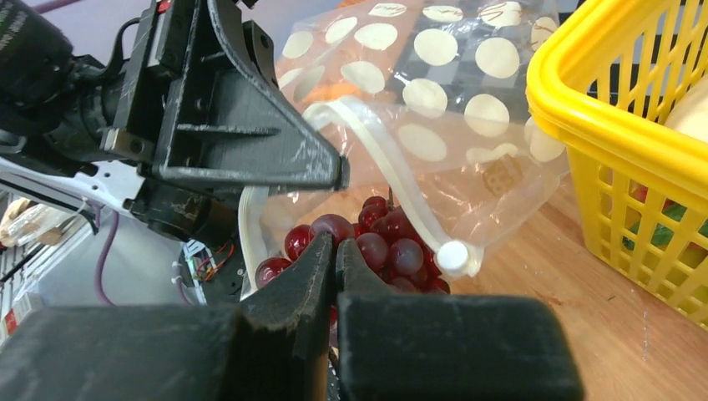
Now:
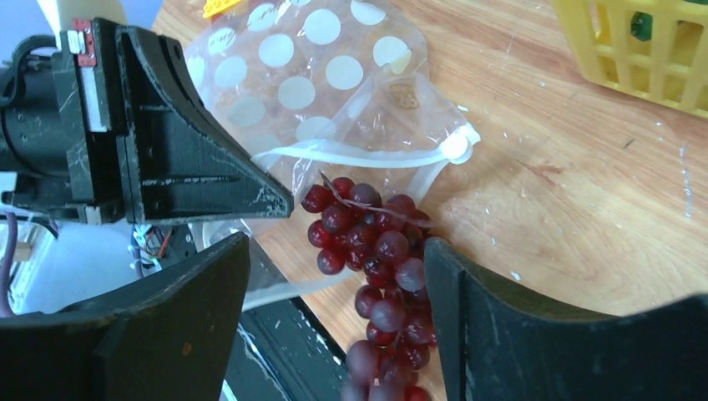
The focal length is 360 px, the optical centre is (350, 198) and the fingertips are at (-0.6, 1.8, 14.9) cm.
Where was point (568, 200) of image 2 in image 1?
[564, 326]
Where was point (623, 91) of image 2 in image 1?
[611, 265]
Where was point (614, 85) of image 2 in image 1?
[606, 260]
